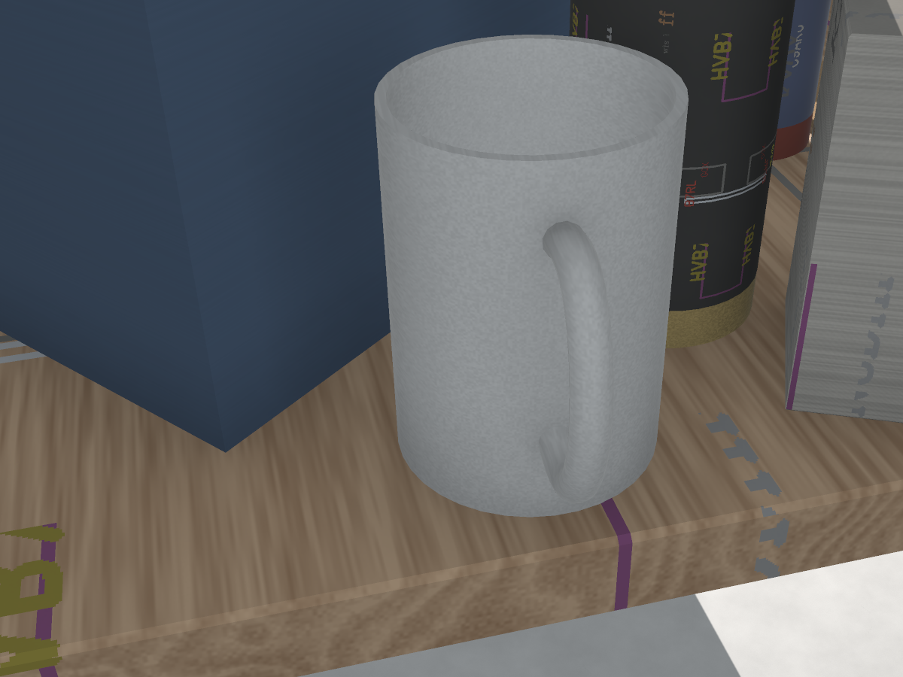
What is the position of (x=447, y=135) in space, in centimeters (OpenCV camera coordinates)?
(-0.1, -5.8, 33.9)

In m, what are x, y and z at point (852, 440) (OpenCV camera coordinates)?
(0.120, 0.031, 0.354)

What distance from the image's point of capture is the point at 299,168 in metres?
0.341

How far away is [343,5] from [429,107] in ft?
0.127

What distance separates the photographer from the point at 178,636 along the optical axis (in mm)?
303

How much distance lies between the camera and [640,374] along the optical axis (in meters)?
0.318

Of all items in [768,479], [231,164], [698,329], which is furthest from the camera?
[698,329]

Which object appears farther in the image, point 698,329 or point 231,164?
point 698,329

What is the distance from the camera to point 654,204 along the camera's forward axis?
0.288 metres

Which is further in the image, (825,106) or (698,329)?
(698,329)

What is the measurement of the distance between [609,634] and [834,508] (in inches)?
40.37

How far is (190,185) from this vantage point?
30.9cm

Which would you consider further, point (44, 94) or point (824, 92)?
point (824, 92)

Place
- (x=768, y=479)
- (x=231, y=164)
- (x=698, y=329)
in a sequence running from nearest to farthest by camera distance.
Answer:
1. (x=231, y=164)
2. (x=768, y=479)
3. (x=698, y=329)

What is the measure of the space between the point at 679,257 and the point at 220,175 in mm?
148

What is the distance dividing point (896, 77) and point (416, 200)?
0.417 ft

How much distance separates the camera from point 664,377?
15.03 inches

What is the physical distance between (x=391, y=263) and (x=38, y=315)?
0.145 metres

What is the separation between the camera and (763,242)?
45.0 cm

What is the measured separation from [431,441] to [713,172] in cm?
12.0

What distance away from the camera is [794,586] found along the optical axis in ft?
4.494

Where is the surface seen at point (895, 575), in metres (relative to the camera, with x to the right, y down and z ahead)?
(0.520, 0.278, 1.380)

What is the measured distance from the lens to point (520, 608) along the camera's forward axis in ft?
1.076
